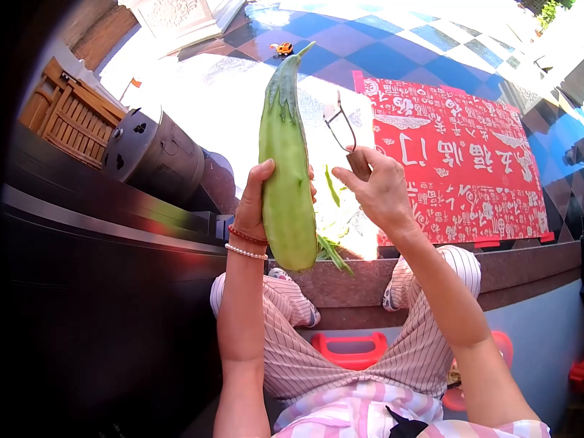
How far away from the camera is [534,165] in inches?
26.08

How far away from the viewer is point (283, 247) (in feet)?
0.87

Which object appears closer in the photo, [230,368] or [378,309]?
[230,368]

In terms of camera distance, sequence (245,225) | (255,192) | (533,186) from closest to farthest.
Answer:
(255,192), (245,225), (533,186)

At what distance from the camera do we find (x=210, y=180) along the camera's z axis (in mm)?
919

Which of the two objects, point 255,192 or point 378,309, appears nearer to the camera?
point 255,192

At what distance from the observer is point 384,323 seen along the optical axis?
674mm

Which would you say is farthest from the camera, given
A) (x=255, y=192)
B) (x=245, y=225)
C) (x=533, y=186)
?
(x=533, y=186)

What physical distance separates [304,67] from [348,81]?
9.95 inches

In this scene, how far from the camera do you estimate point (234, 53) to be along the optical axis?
110.8 cm

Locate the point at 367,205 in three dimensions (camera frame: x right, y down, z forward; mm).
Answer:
(83, -15, 240)

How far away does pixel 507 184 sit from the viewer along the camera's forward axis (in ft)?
2.23

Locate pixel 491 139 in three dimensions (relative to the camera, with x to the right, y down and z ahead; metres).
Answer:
(0.956, -0.415, 0.732)

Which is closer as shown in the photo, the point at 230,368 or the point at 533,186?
the point at 230,368

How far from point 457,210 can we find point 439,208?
0.09 m

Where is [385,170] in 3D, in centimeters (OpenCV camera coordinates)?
(10.1, -5.4, 22.8)

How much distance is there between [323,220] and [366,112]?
50.8cm

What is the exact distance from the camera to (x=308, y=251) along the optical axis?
0.886 ft

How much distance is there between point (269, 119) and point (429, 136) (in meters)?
0.84

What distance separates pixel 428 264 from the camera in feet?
0.71

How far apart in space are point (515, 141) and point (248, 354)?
1.47 metres

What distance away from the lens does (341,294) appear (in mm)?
690

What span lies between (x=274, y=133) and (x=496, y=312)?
1053 mm
